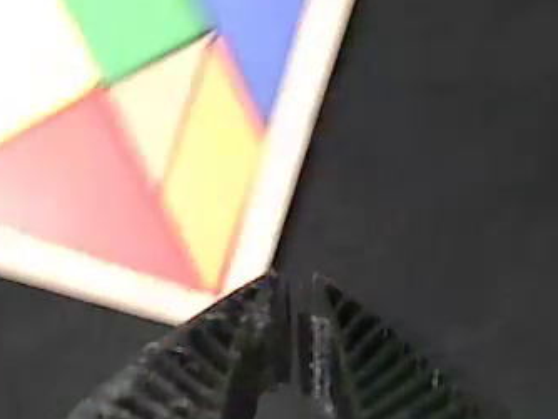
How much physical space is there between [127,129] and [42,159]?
28 mm

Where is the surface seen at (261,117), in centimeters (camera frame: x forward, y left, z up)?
(23.7, 0.5, 2.9)

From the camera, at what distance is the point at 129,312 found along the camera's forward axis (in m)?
0.244

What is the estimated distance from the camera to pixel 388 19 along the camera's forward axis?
0.235 metres

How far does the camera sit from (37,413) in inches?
9.84

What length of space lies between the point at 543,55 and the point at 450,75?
0.099ft

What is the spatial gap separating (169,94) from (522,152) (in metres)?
0.112

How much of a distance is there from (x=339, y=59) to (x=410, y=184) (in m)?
0.045

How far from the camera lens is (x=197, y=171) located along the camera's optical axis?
0.783 feet

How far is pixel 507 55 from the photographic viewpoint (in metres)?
0.234

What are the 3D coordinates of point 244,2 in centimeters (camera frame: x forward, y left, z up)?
(23.5, 1.0, 6.4)

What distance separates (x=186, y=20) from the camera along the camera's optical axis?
0.236 metres

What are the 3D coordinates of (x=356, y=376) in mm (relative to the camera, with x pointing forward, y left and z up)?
(106, -11, -23)

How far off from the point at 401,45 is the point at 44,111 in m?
0.113

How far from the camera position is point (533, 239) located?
0.238 meters

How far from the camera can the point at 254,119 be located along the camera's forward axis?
23.7 cm

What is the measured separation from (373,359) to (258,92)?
0.463ft

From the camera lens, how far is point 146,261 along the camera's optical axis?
24.1cm
